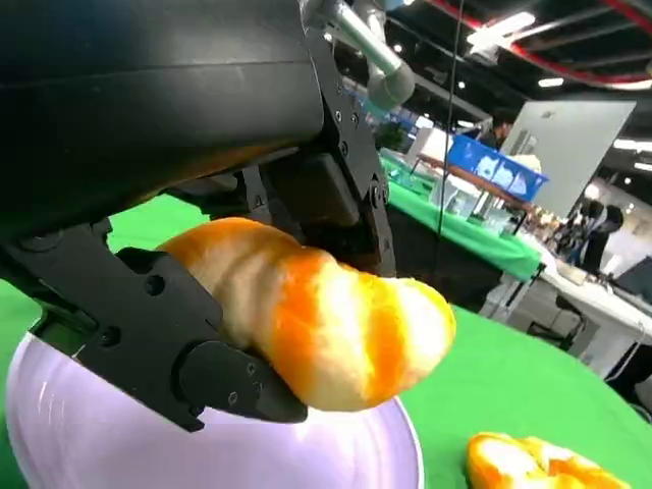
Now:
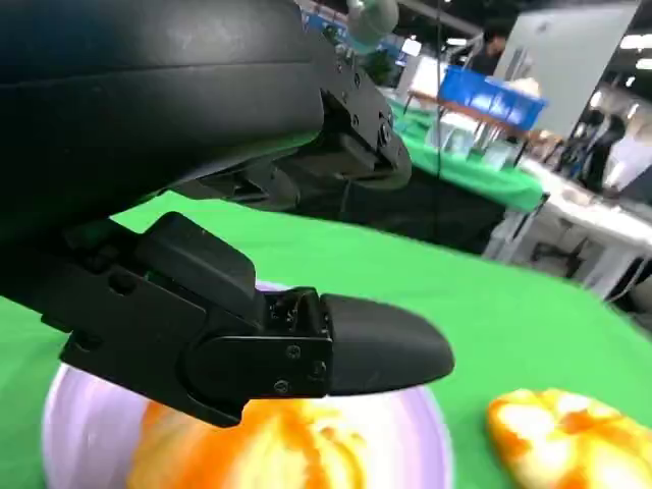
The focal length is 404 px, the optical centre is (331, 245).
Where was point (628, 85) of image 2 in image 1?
[626, 183]
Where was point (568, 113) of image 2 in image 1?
[568, 193]
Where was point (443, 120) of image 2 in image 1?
[447, 181]
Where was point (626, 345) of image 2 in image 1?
[616, 416]
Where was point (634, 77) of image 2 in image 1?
[630, 179]
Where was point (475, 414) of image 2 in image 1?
[453, 452]
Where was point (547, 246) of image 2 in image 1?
[542, 326]
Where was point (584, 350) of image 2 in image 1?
[572, 412]
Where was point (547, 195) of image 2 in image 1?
[544, 265]
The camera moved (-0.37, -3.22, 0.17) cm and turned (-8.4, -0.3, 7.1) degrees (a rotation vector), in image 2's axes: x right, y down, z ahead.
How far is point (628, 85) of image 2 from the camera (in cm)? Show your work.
In image 1: (626, 183)
Lens distortion: small
Corrected for the turn = (626, 183) rotated by (8.4, 0.3, -7.1) degrees = (627, 82)
Disparity in y = 82 - 85 = -3 px, too small to triangulate
Depth: about 429.2 cm
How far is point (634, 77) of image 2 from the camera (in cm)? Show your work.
In image 1: (630, 179)
Lens distortion: small
Corrected for the turn = (630, 179) rotated by (8.4, 0.3, -7.1) degrees = (632, 77)
Disparity in x = 632 - 634 = -2 px, too small to triangulate
Depth: about 422.7 cm
